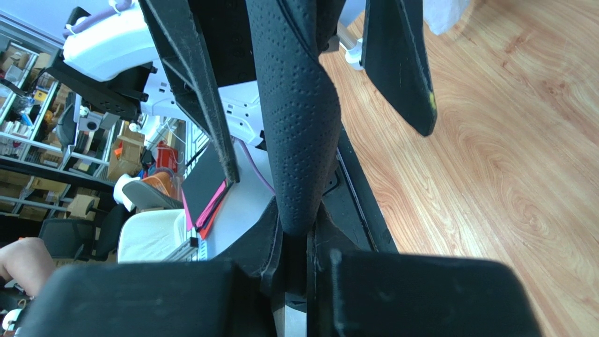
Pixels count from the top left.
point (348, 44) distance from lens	58.9 cm
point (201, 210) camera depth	87.6 cm
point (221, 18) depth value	15.7 cm
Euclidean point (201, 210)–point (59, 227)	340.8 cm
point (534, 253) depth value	33.2 cm
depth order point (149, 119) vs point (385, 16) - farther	point (149, 119)
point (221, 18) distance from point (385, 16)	8.3 cm
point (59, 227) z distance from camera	329.7 cm
